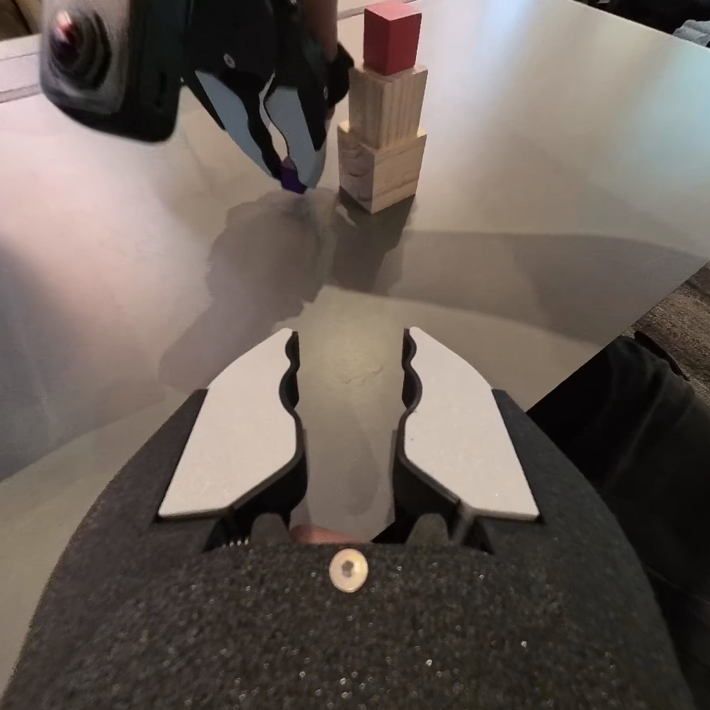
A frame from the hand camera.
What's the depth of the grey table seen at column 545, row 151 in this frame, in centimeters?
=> 31.4
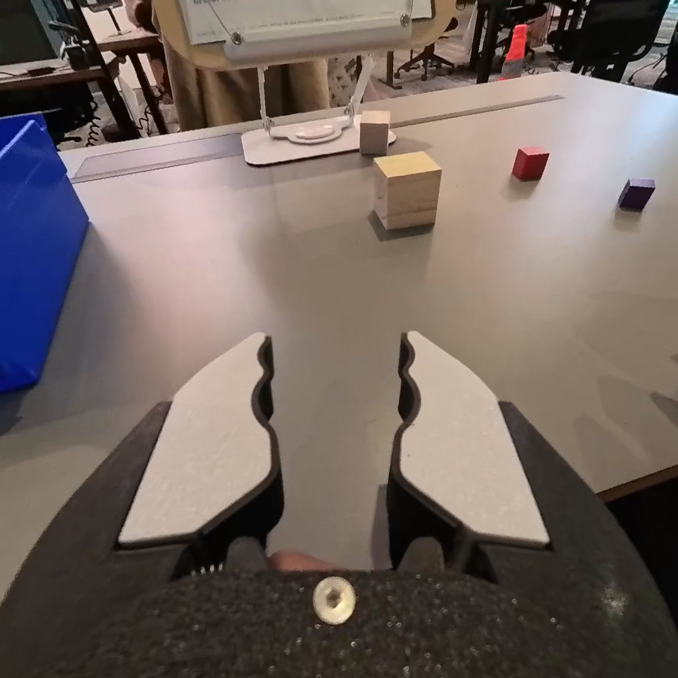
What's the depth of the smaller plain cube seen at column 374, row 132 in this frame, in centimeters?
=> 47.9
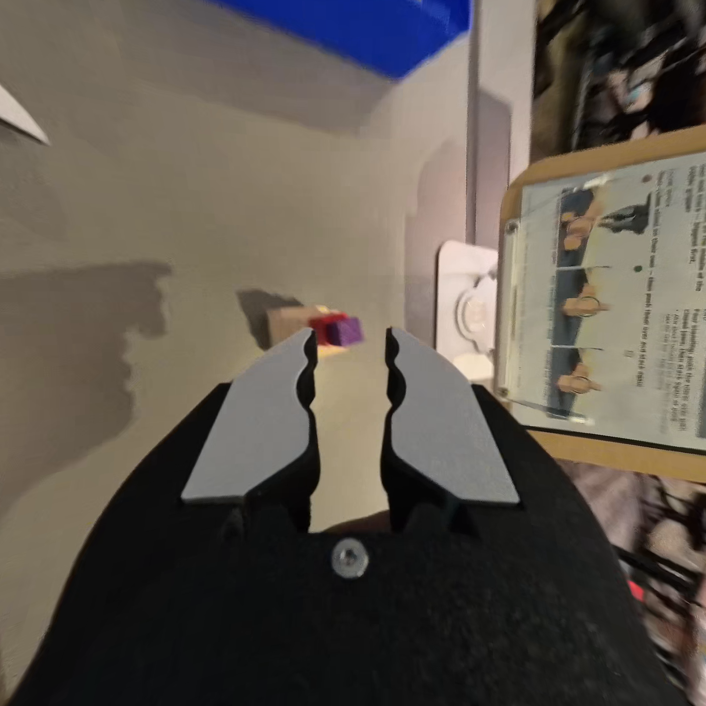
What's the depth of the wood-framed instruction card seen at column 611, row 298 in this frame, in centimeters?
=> 31.4
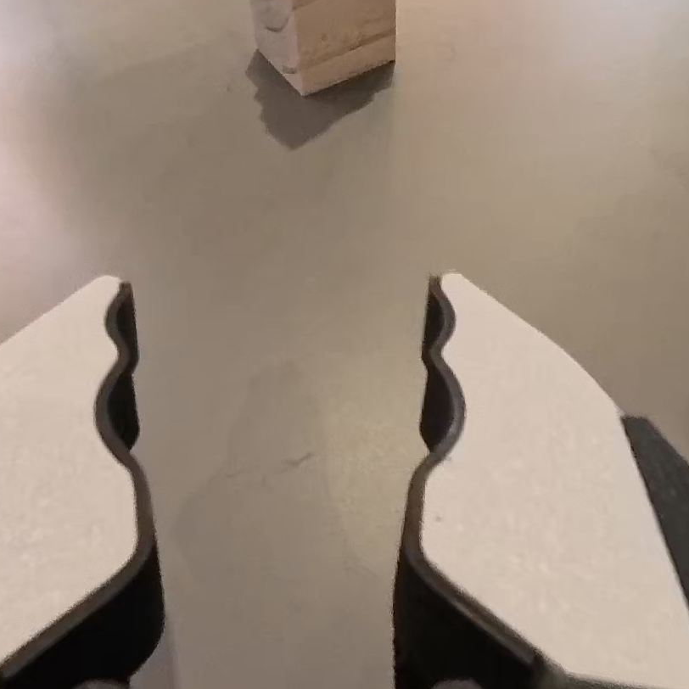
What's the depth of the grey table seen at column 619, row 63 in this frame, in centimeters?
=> 31.7
